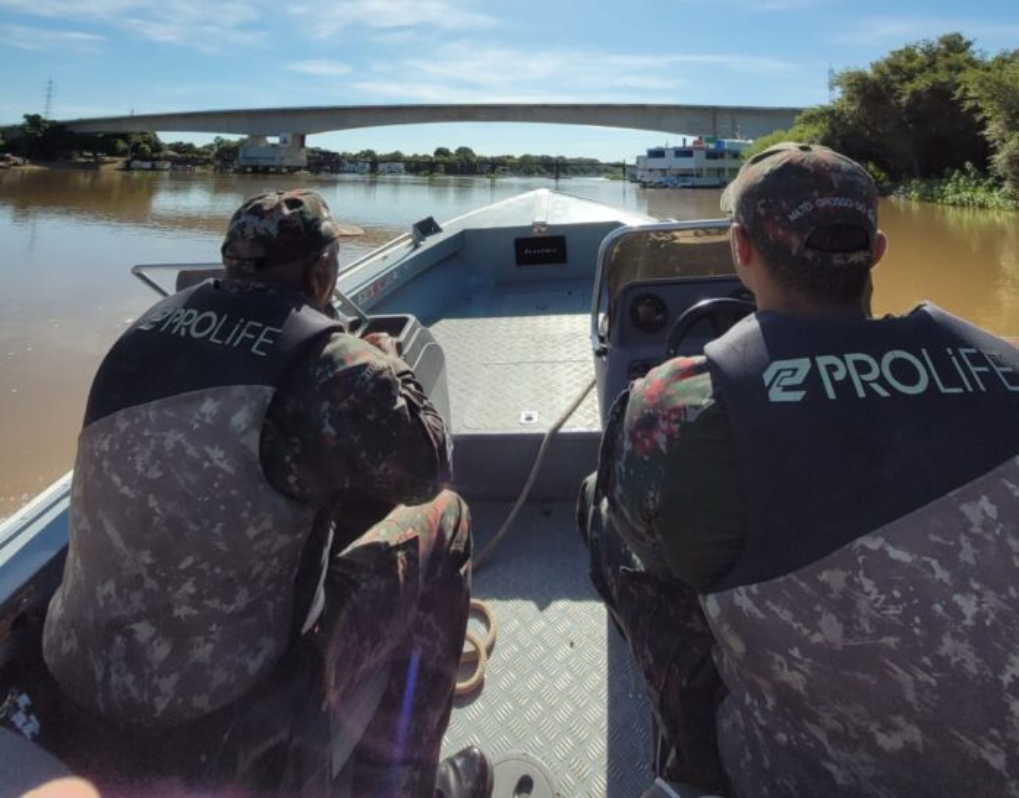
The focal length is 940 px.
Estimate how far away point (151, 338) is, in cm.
128.4
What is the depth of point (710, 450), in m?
1.064
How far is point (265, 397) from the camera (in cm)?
122.4
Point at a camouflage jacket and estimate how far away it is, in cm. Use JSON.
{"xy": [220, 497], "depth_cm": 120.4}
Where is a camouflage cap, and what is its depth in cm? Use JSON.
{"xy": [803, 202], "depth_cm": 115.3}
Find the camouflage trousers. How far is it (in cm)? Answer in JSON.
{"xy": [659, 647], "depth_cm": 133.1}
